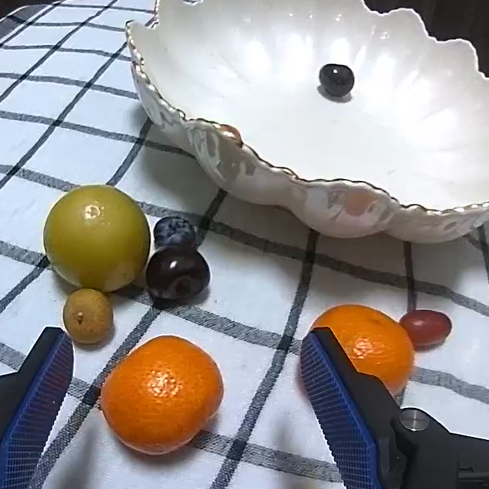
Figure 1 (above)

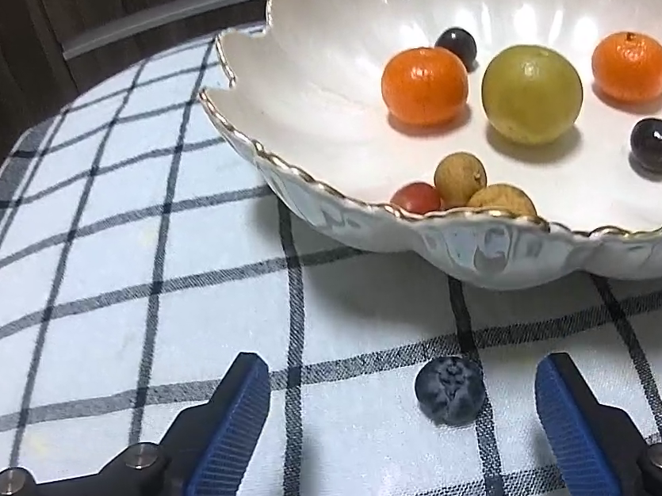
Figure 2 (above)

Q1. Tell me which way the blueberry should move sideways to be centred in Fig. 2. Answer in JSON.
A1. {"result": "left"}

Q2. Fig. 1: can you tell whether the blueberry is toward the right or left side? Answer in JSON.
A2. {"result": "left"}

